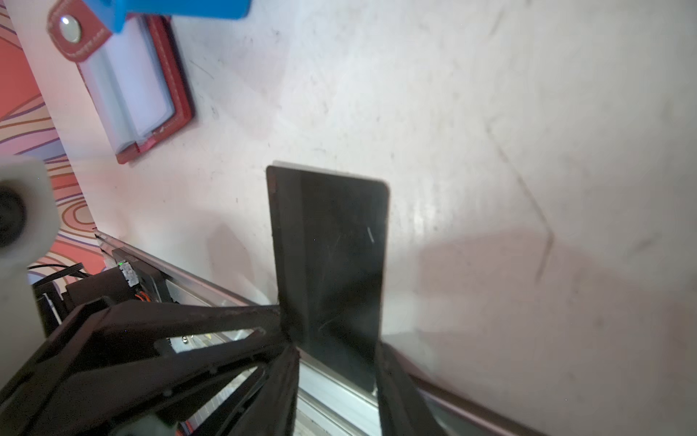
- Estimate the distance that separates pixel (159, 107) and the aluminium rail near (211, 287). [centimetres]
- 11.8 centimetres
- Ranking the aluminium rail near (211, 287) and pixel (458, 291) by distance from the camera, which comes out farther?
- The aluminium rail near (211, 287)
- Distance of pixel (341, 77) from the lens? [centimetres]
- 7.1 centimetres
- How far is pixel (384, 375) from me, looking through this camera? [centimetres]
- 7.8 centimetres
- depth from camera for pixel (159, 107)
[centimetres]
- 13.2 centimetres
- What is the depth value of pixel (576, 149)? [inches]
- 1.8 inches
